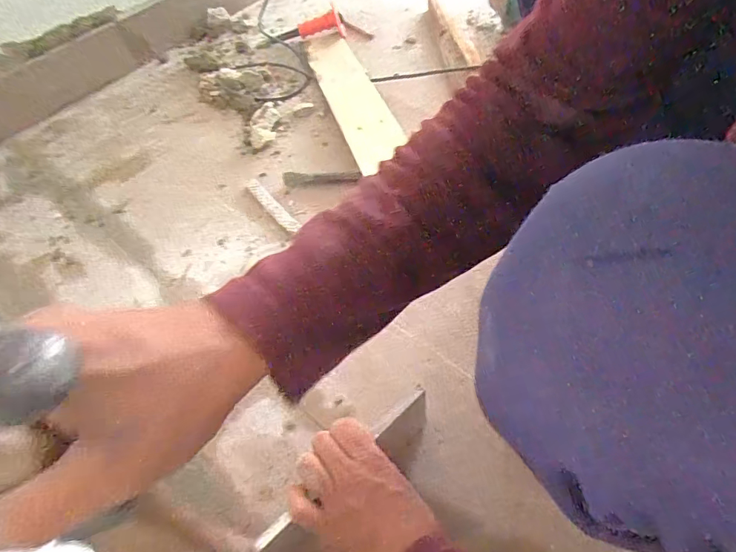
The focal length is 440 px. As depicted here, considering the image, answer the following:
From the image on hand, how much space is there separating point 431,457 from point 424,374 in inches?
3.52

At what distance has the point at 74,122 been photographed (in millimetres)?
800

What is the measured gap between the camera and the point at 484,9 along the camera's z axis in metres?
0.901

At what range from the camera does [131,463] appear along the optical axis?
0.167 meters

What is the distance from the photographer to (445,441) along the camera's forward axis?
0.471 metres

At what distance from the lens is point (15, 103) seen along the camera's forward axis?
797 mm

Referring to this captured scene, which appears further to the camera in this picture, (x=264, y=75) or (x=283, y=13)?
(x=283, y=13)

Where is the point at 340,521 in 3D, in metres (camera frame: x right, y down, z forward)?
(-0.021, 0.187, 0.342)

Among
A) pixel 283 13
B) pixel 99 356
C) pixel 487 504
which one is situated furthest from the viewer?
pixel 283 13

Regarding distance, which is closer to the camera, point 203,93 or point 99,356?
point 99,356

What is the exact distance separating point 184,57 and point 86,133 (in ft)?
0.798

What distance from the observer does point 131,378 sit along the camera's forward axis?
168 millimetres

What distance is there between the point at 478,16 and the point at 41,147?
33.94 inches

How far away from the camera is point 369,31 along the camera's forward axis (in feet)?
3.007

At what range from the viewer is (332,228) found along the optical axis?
260 mm

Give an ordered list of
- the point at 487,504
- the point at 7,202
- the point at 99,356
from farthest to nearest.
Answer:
the point at 7,202, the point at 487,504, the point at 99,356

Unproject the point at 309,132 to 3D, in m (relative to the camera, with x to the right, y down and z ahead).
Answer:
(-0.100, -0.245, 0.752)

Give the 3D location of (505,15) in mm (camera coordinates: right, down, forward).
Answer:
(271, -514, 851)

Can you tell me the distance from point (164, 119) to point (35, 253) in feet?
1.018

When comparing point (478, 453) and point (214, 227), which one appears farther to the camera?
point (214, 227)

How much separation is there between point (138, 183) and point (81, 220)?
100 mm

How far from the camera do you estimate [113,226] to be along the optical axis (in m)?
0.677

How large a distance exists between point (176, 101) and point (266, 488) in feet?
2.308
